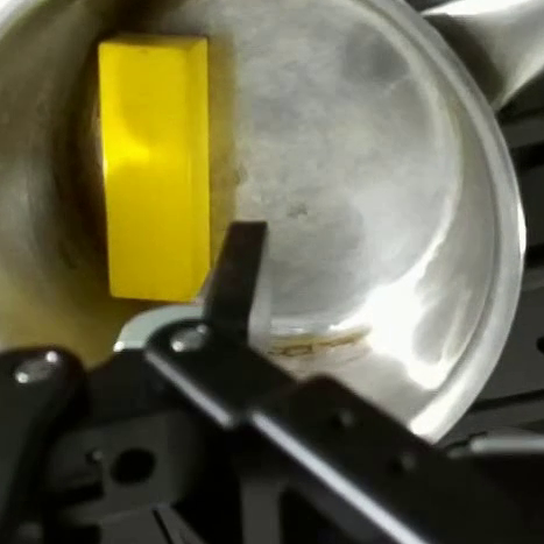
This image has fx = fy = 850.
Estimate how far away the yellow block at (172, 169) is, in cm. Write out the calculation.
Actual size ≈ 3.3 cm
Opposite edges: (102, 170), (210, 169)
Size in pixels = sqrt((210 - 102)^2 + (170 - 169)^2) = 108 px
Depth = focal length * actual size / size in pixels = 850 * 3.3 / 108 = 26.0 cm
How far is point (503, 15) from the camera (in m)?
0.190
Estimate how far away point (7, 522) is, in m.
0.083
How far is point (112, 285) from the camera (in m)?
0.273
